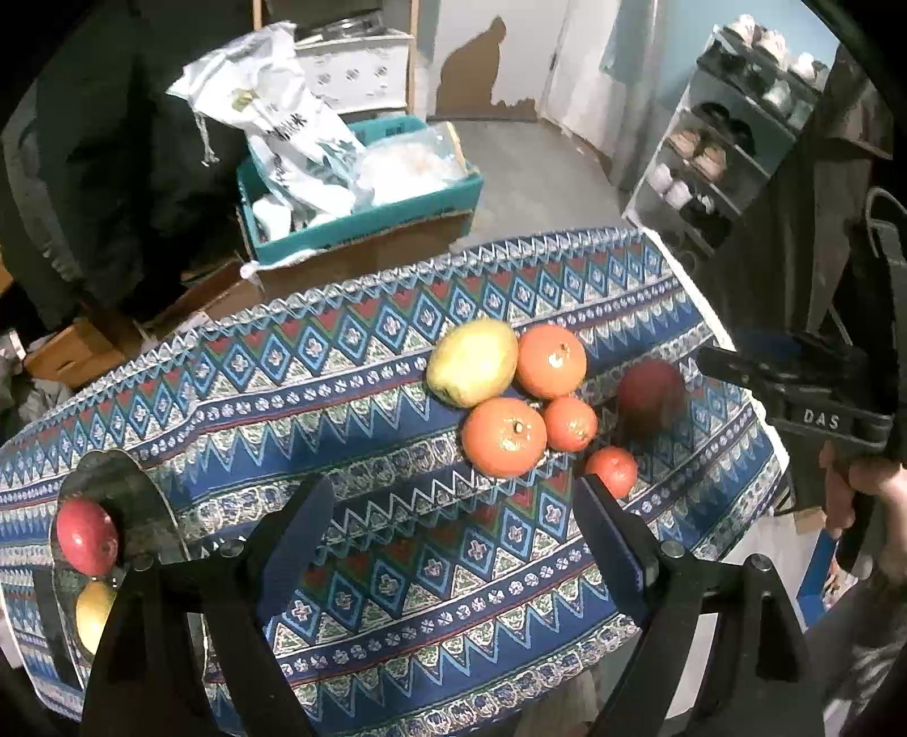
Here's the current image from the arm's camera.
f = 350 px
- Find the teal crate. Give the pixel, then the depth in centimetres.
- (363, 210), 40.6 cm
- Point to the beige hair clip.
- I can't see the beige hair clip here.
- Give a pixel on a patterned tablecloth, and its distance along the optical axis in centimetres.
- (369, 397), 28.9 cm
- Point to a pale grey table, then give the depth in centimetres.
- I can't find the pale grey table in this picture.
